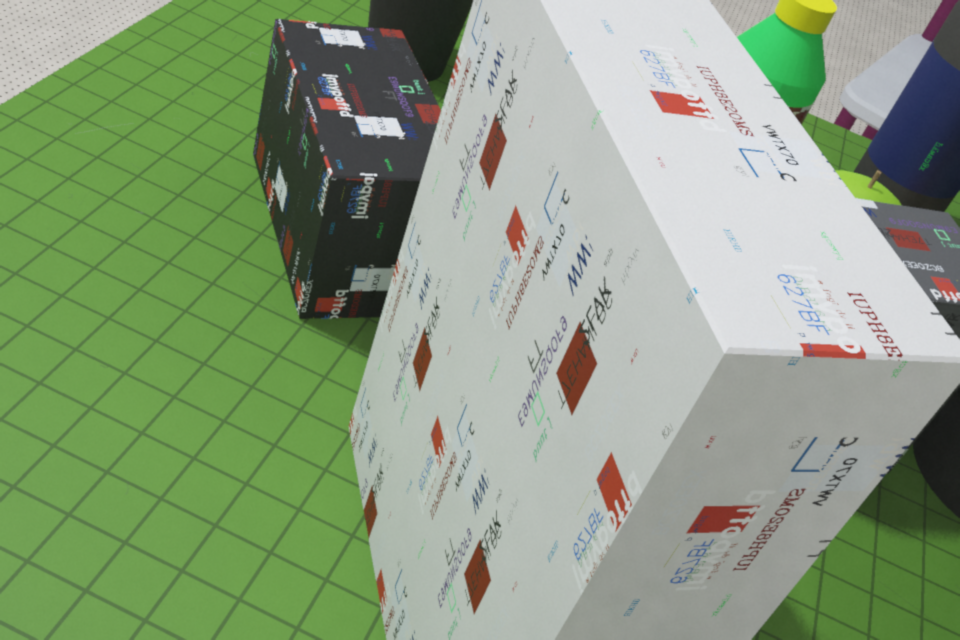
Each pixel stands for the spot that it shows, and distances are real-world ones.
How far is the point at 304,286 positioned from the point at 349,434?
7.2 centimetres

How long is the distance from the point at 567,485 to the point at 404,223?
236 mm

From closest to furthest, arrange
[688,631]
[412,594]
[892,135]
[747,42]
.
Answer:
[688,631]
[412,594]
[747,42]
[892,135]

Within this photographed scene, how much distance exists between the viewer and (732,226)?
217mm

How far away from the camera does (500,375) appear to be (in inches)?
11.27

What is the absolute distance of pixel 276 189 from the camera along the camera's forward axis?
1.691 feet

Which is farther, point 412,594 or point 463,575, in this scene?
point 412,594

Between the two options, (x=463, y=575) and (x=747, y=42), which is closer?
(x=463, y=575)

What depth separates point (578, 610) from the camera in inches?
9.44

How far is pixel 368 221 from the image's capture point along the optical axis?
454 millimetres

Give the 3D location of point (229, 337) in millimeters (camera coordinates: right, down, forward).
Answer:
(-107, 7, 462)

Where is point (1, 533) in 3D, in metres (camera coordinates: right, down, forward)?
(-0.162, 0.072, 0.367)

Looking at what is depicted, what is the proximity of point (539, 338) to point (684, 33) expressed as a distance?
0.089m

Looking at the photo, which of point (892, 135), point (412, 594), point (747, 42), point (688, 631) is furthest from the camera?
point (892, 135)

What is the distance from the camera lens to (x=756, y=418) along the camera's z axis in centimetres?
20.3

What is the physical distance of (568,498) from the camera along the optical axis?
24.3 centimetres

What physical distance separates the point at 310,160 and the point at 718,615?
0.276 metres

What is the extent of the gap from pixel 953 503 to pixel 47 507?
1.293 feet

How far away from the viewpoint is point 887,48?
315.1cm

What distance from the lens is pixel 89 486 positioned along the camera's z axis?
390 mm

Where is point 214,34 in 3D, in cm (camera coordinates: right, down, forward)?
(-15.6, -16.8, 63.8)

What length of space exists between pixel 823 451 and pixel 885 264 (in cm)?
4.1

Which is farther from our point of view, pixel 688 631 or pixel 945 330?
pixel 688 631
